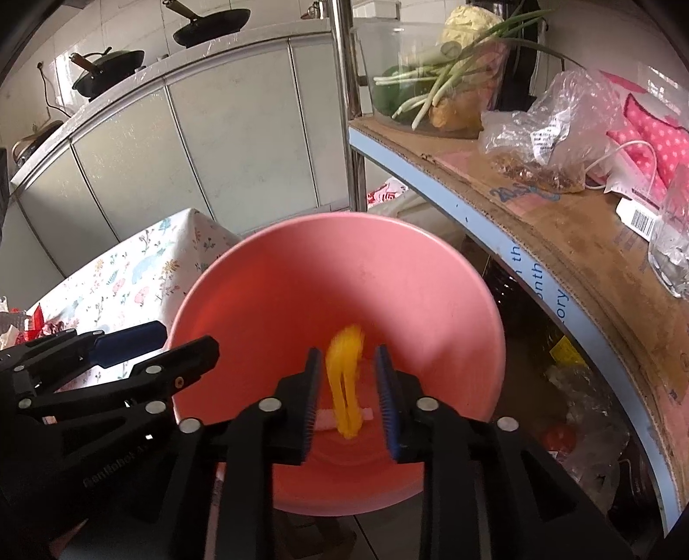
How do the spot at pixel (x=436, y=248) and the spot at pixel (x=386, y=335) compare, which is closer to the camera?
The spot at pixel (x=436, y=248) is nearer.
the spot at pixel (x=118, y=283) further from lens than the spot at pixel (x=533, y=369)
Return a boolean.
False
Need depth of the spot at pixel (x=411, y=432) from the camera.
About 71 mm from the camera.
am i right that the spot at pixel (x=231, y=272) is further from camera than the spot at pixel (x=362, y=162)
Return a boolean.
False
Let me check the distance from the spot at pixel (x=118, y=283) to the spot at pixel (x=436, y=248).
That's roughly 338 mm.
